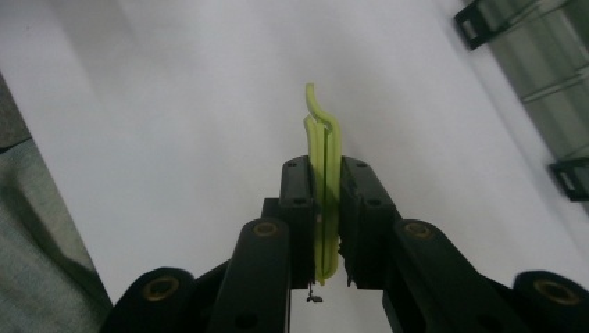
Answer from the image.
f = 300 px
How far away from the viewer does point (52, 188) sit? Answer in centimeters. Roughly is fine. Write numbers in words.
Twenty-five centimetres
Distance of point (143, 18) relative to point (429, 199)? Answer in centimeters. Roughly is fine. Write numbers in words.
Twenty-three centimetres
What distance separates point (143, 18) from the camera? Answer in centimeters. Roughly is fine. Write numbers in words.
Twenty centimetres
